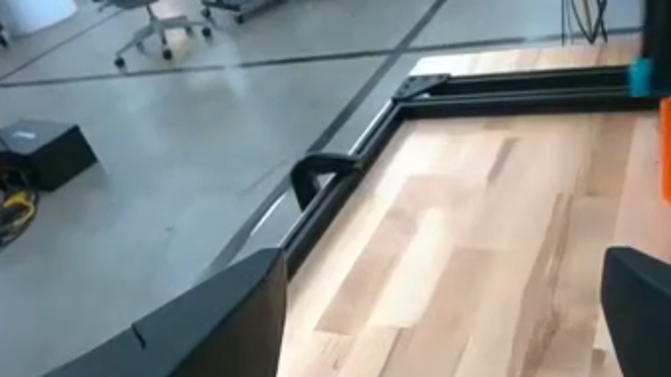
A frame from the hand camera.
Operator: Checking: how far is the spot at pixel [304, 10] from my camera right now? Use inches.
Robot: 184.6 inches
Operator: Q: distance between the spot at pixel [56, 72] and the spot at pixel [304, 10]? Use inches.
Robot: 79.1 inches
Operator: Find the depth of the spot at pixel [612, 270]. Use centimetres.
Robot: 10.0 centimetres
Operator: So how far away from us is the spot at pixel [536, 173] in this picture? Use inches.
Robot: 24.2 inches
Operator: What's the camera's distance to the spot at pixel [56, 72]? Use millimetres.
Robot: 5112 millimetres
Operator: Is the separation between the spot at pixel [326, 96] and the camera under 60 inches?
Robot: no
